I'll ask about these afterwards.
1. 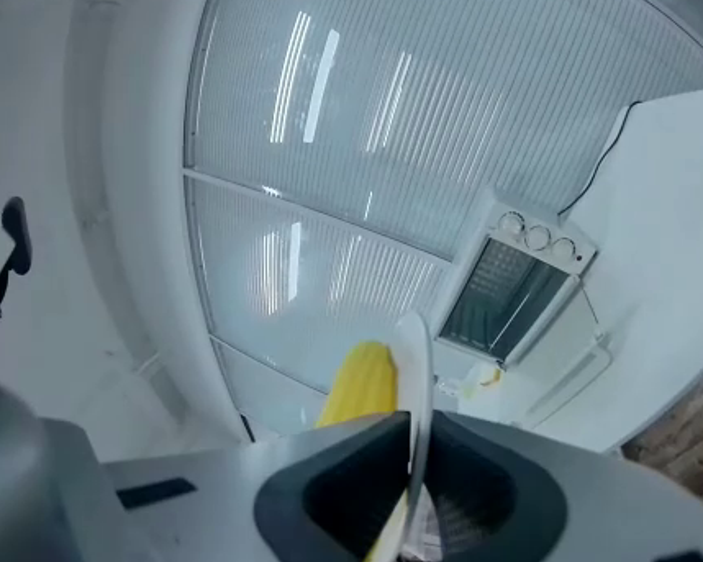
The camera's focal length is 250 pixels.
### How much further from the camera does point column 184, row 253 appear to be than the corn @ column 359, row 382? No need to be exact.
49 inches.

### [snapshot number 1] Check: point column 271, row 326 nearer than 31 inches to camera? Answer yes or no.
No.

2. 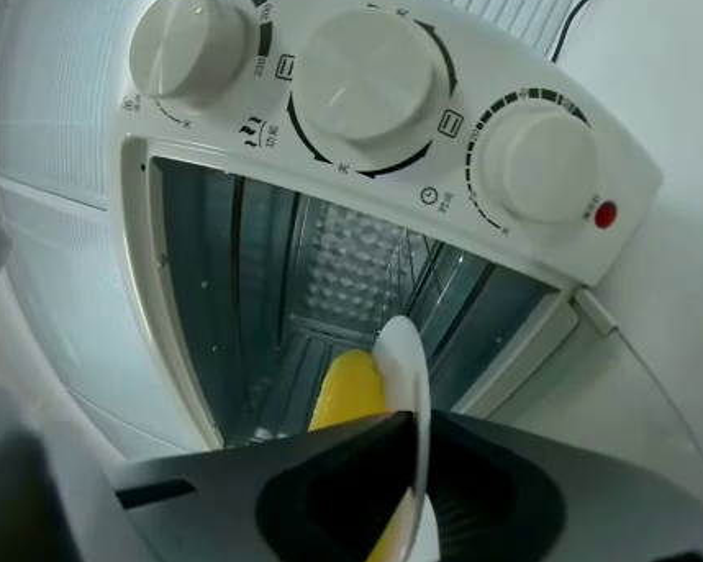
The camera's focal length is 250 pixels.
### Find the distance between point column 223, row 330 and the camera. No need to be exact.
9 inches.

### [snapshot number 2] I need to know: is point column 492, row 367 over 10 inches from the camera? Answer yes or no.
No.

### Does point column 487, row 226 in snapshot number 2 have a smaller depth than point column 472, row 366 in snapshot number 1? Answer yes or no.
Yes.

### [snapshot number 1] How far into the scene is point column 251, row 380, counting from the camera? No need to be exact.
71 inches.

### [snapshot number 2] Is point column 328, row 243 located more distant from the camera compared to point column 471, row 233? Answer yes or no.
Yes.

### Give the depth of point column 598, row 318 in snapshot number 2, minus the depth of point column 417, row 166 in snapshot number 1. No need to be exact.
-24 inches.

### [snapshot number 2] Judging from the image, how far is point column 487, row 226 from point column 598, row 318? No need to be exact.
3 inches.

